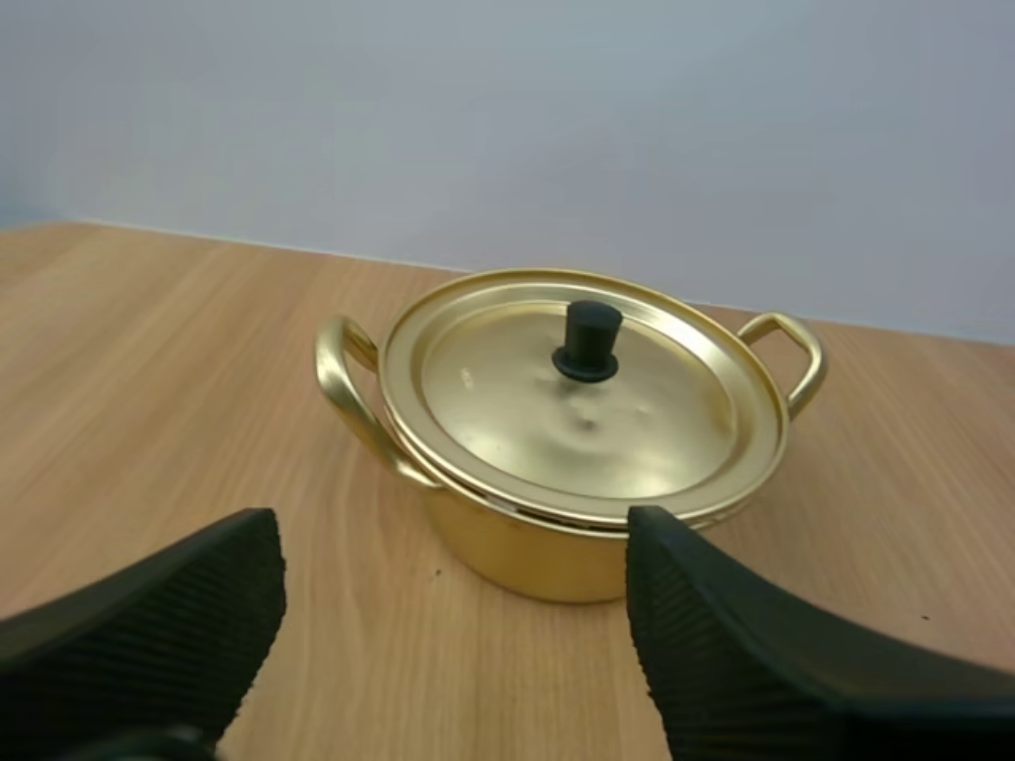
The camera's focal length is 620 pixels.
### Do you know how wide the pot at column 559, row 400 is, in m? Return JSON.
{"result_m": 0.160}

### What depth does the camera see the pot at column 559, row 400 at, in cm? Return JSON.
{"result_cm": 23.4}

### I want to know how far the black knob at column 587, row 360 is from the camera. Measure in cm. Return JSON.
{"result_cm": 24.4}

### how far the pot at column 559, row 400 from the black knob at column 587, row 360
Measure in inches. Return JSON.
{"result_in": 0.9}

